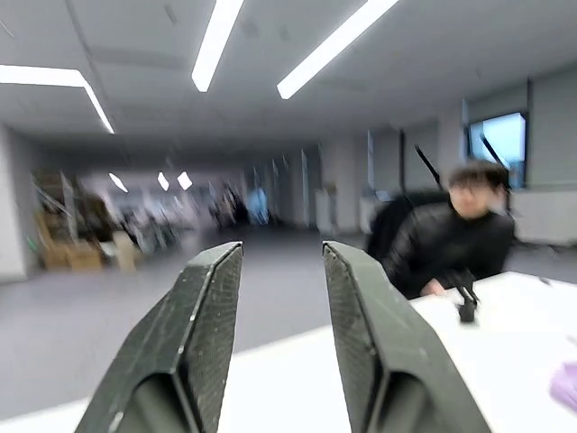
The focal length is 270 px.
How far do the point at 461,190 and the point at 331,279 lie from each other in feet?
3.77

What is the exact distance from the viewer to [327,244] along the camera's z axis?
0.310 ft

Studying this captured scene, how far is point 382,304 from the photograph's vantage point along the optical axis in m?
0.06

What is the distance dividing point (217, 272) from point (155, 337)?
0.02 m

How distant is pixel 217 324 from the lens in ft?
0.24

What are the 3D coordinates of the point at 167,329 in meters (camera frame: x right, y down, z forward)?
(-0.025, 0.020, 0.059)

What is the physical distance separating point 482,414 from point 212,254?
0.231 feet

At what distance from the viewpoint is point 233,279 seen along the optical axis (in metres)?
0.09

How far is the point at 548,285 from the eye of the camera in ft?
2.94

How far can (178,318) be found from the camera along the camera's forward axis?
6.1 cm

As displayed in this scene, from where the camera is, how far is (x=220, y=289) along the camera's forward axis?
7.6 cm

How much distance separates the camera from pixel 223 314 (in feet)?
0.26

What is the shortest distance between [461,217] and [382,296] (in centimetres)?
125.4

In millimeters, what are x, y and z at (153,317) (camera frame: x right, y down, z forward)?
(-29, 19, 62)

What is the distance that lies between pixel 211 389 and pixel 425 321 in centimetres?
5.3

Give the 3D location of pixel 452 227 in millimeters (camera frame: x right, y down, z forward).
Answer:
(685, -28, 1124)

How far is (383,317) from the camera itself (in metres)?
0.06
